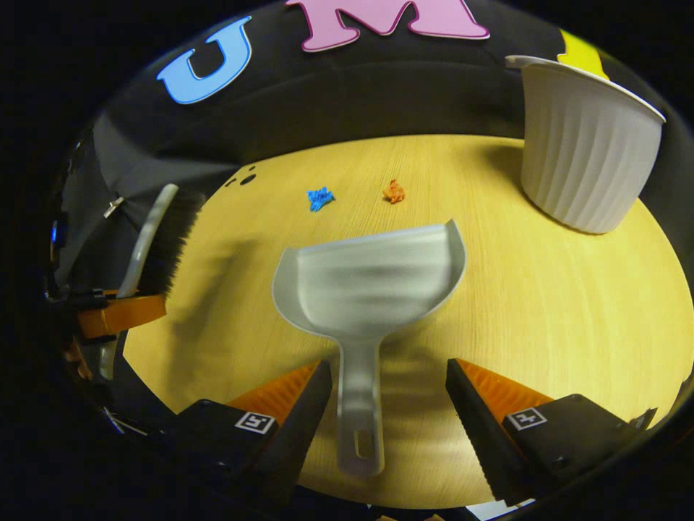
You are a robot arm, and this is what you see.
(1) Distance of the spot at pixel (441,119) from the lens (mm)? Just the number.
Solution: 408
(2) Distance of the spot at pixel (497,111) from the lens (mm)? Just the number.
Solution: 328
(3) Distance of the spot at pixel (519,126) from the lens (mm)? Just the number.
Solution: 339
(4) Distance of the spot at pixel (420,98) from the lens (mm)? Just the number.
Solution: 367
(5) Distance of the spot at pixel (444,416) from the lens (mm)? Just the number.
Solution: 133
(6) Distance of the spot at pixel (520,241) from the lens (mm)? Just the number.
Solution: 214
